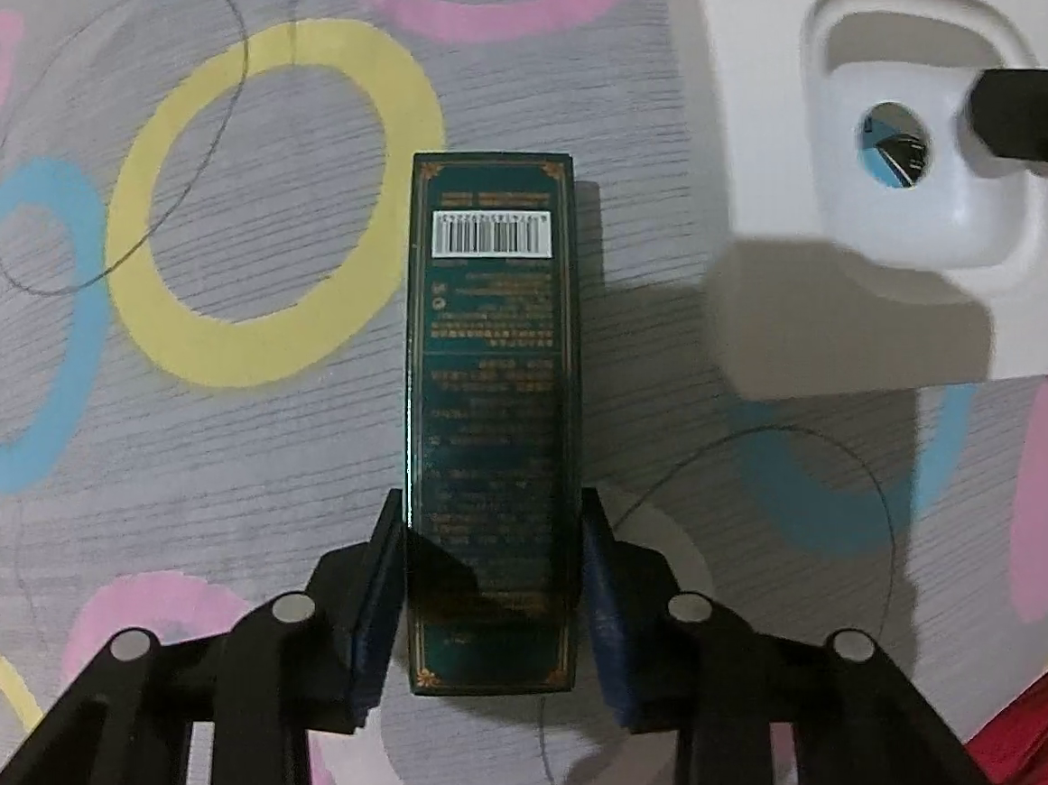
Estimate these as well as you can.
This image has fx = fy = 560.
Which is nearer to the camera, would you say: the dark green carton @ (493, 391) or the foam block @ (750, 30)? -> The foam block
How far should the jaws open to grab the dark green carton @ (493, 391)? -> Approximately 3.4 centimetres
